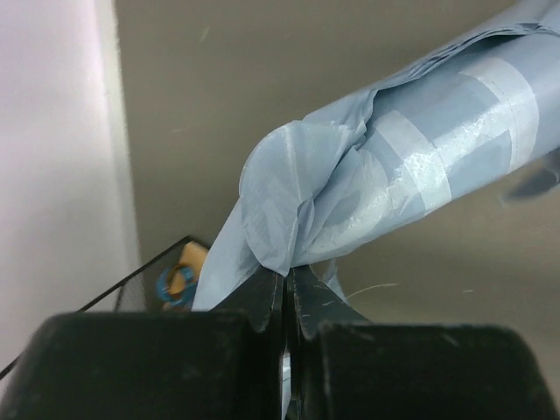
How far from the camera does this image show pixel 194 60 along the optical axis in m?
0.288

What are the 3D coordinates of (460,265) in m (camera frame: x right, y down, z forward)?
(0.140, 0.044, 0.269)

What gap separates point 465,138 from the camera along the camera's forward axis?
138 millimetres

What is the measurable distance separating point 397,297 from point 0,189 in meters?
0.339

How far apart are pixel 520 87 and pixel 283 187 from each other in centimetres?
11.3

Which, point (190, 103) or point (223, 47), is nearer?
point (223, 47)

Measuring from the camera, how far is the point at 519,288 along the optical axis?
0.259 m

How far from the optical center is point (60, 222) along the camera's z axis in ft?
1.060

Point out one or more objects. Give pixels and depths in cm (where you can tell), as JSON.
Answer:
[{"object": "blue ring", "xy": [173, 285]}, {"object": "trash bags", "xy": [394, 166], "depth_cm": 12.9}]

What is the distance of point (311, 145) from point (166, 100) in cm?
24.0

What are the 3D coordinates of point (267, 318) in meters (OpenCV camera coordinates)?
(-0.004, 0.023, 0.072)

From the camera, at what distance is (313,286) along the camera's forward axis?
3.85 inches

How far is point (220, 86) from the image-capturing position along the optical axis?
0.288 m

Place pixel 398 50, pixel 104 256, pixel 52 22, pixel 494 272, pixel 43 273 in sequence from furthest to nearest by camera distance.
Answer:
pixel 104 256 → pixel 43 273 → pixel 52 22 → pixel 494 272 → pixel 398 50

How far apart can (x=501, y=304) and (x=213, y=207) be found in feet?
0.855

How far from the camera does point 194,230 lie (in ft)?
1.150

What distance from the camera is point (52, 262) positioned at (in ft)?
1.064
